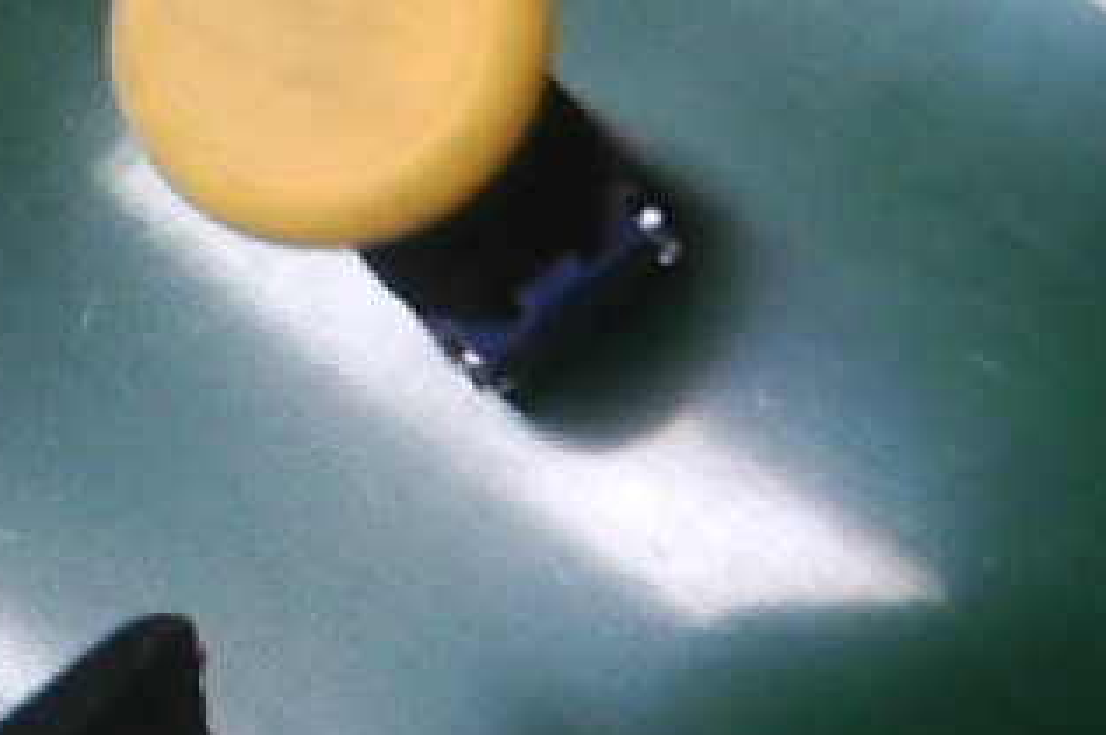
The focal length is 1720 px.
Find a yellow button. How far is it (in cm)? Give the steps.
Position in the image: (334, 8)
Edge pixels: (113, 31), (551, 31)
Span in the image = 551 − 113 = 438 px
True span ≈ 3.4 cm
Distance = focal length × true span / span in the image = 1720 × 3.4 / 438 = 13.4 cm
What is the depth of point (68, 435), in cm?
21.3
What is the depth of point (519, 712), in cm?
20.4
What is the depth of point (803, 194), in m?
0.215
